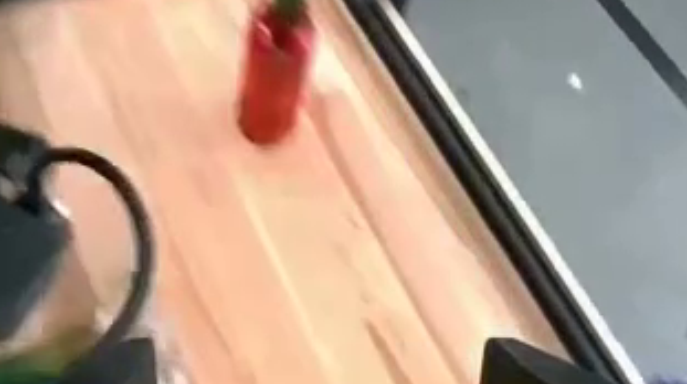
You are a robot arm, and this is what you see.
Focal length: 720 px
From the image, the width of the red vase near <281, 38> is estimated at 0.048 m.
